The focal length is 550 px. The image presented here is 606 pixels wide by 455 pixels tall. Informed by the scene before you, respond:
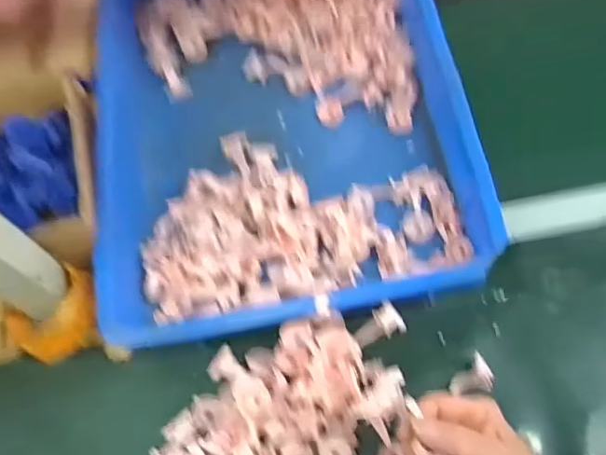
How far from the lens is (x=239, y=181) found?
594 millimetres

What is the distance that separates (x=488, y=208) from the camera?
19.30 inches

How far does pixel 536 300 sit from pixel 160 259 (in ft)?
1.249

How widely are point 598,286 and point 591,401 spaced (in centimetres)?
11.6

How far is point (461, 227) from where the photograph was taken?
0.548m

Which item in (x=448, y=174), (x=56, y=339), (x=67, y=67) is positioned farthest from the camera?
(x=67, y=67)

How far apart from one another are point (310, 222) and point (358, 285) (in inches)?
3.21

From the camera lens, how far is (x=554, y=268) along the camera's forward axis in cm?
53.3

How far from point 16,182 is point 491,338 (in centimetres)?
50.0

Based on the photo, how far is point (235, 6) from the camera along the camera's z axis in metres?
0.722

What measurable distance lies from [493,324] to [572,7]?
0.318 meters

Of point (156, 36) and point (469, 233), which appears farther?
point (156, 36)

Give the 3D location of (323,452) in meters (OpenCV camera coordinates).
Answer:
(0.019, 0.193, 0.449)

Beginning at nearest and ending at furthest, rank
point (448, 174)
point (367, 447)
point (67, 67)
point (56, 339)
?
point (367, 447) < point (56, 339) < point (448, 174) < point (67, 67)

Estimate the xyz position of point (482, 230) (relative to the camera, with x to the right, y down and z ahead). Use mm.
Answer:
(170, 4, 505)

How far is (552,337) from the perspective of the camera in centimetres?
51.7

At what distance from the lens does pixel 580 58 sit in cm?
54.5

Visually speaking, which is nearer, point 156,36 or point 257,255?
point 257,255

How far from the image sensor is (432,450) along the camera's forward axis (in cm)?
36.3

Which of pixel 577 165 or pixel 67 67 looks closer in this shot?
pixel 577 165

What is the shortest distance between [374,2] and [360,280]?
360 millimetres

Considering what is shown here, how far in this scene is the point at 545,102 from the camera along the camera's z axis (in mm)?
589

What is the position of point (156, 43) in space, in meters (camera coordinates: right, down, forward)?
(-0.174, -0.219, 0.728)
